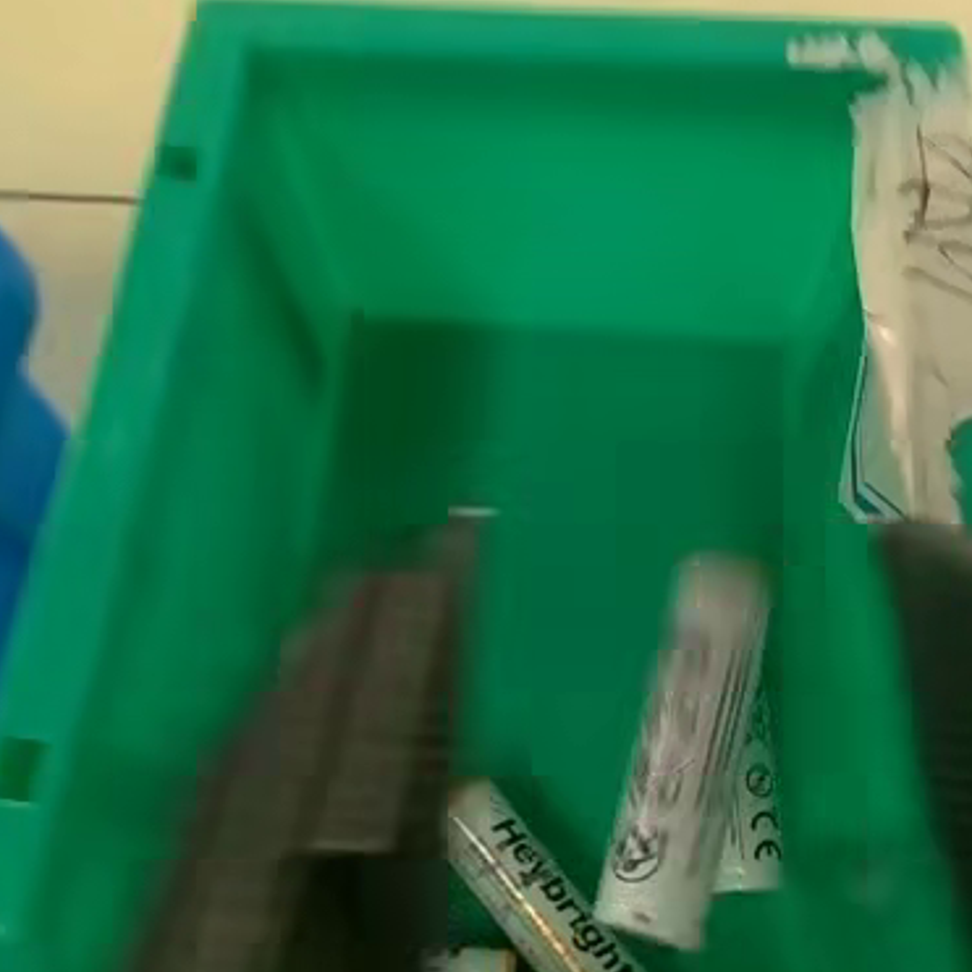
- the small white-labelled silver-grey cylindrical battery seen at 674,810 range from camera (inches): 8.1
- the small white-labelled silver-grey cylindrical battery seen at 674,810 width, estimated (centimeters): 2.0
